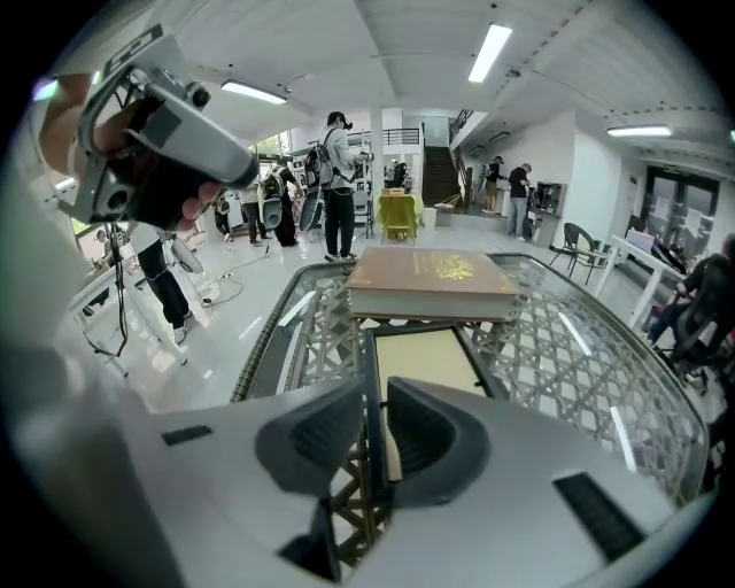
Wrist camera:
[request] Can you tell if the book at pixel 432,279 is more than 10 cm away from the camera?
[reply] Yes
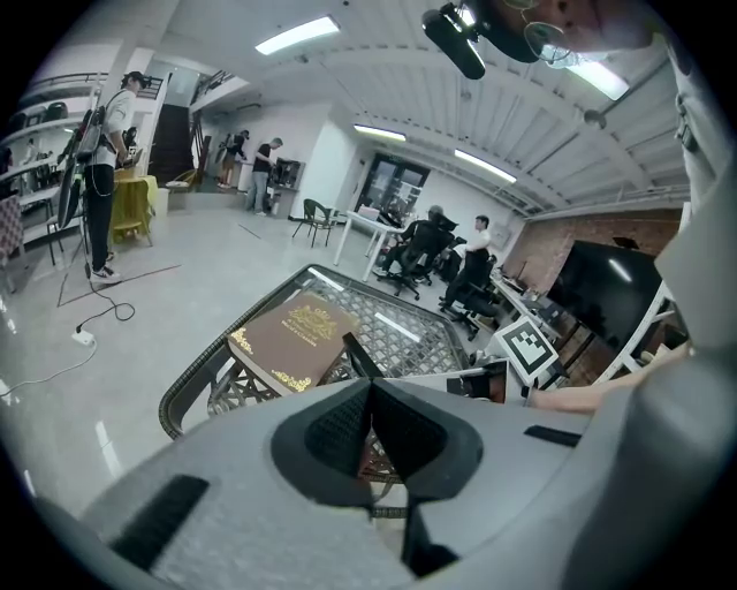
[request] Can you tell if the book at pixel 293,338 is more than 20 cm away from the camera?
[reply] Yes
